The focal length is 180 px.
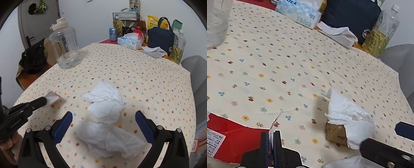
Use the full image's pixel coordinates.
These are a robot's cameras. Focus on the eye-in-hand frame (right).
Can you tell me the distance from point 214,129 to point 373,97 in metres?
0.340

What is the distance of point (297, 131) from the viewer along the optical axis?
21.4cm

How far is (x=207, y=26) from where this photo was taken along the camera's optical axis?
0.232 metres

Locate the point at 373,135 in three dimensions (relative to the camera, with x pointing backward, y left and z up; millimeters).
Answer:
(-227, -89, -67)

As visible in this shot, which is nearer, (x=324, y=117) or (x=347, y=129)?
(x=347, y=129)

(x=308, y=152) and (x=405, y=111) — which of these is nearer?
(x=308, y=152)

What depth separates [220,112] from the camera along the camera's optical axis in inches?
6.98

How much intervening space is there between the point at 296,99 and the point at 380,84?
1.046 feet

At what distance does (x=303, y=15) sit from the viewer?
526 millimetres

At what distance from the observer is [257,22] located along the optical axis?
42.5 cm

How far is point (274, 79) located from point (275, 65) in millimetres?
44

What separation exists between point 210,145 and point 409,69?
0.877 meters

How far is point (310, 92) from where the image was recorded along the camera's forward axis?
287mm

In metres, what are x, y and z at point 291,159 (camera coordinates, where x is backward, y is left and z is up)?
(-0.090, 0.009, -0.041)

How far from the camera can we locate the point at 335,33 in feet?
2.099

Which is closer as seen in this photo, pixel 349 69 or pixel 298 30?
pixel 349 69

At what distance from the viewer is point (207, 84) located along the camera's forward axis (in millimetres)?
197
